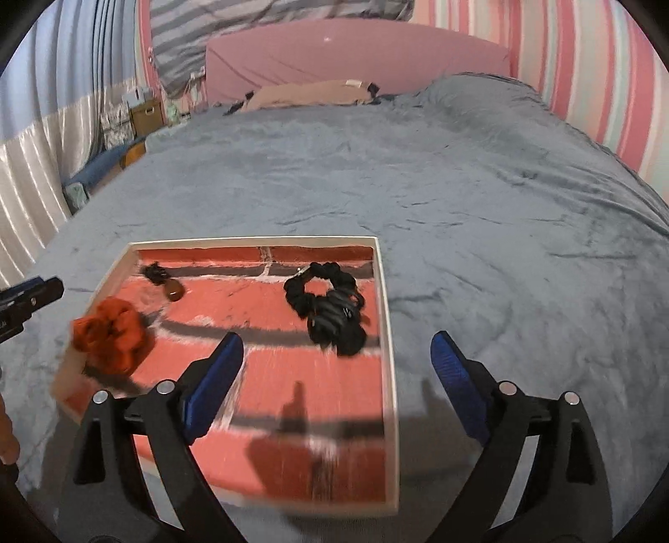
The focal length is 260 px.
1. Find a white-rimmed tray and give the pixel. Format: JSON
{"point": [382, 318]}
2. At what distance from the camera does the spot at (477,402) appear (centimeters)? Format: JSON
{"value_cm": 6.5}
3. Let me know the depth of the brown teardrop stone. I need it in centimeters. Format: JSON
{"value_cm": 24.8}
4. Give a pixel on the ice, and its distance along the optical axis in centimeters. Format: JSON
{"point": null, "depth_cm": null}
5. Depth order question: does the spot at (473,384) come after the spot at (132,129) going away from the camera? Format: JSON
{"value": false}
